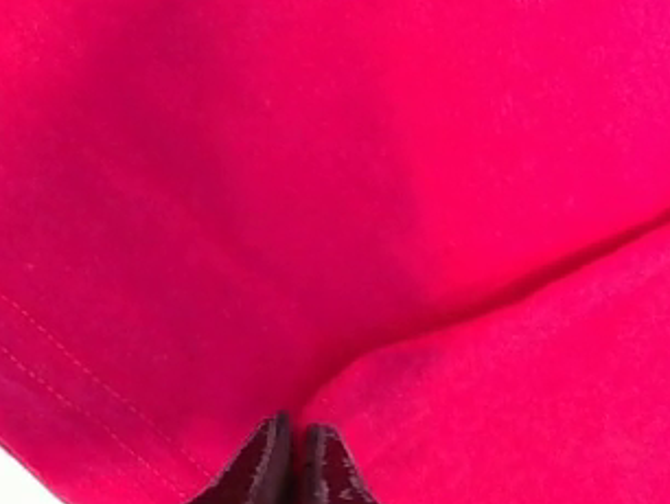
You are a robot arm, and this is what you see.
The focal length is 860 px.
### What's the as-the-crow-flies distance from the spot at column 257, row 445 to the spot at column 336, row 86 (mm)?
Somewhere around 58 millimetres.

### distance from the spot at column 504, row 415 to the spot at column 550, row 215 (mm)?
That's roughly 45 millimetres.

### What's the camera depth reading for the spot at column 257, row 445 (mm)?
127 millimetres from the camera.

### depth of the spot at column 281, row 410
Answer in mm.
The spot at column 281, row 410 sits about 159 millimetres away.

